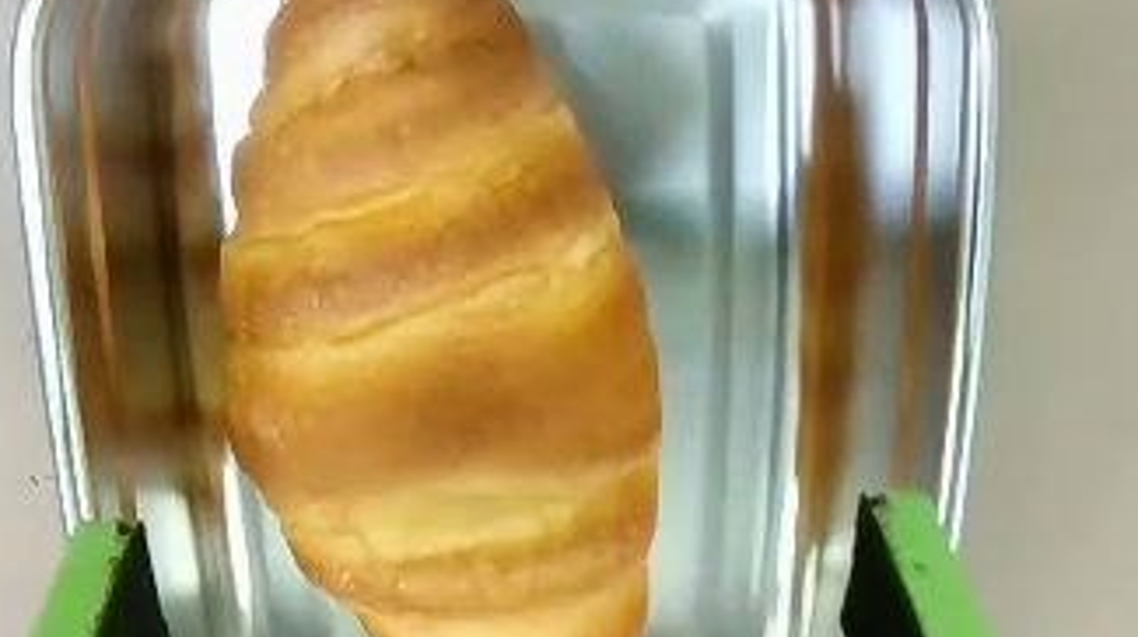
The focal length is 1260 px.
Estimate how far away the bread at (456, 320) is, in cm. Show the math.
Physical size ≈ 6.3 cm
Edge pixels: (222, 320), (649, 320)
Size in pixels = 649 - 222 = 427 px
Depth = focal length · physical size / size in pixels = 1260 · 6.3 / 427 = 18.6 cm
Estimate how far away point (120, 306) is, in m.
0.187
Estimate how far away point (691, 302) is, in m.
0.220
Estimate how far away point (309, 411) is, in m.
0.176
